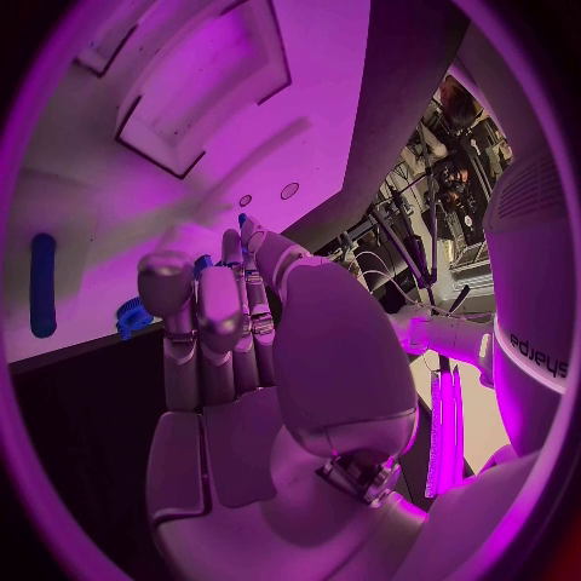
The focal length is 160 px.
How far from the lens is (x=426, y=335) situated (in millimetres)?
358

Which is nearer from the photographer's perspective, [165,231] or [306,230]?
[165,231]

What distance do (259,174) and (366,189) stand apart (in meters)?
0.294

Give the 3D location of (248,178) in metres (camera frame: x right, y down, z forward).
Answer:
(-0.029, -0.069, 0.113)

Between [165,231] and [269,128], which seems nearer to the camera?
[269,128]

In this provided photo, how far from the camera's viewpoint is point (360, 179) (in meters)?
0.246

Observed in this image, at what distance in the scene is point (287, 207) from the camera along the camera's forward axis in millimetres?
194

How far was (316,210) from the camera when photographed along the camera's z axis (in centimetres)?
26.5

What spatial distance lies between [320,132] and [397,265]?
1.560 metres

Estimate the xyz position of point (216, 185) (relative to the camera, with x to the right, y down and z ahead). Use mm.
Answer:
(-52, -63, 106)

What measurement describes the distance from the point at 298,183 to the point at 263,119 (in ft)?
0.282

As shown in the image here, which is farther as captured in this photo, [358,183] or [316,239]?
[316,239]

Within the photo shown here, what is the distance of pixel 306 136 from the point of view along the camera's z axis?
0.107 meters

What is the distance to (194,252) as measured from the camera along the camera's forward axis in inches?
6.17

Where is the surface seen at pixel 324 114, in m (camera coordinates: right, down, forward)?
(0.030, -0.108, 0.095)

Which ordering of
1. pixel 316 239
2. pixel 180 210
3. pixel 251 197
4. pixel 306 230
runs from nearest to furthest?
pixel 180 210
pixel 251 197
pixel 306 230
pixel 316 239

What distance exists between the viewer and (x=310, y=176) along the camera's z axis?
160 millimetres

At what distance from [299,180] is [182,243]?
12.8 cm

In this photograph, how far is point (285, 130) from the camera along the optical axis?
3.68 inches

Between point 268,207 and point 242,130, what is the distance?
9.0cm

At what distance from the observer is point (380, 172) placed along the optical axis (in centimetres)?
25.8

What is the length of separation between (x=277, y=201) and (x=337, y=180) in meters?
0.102

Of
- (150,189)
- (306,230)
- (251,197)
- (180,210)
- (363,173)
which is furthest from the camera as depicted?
(306,230)
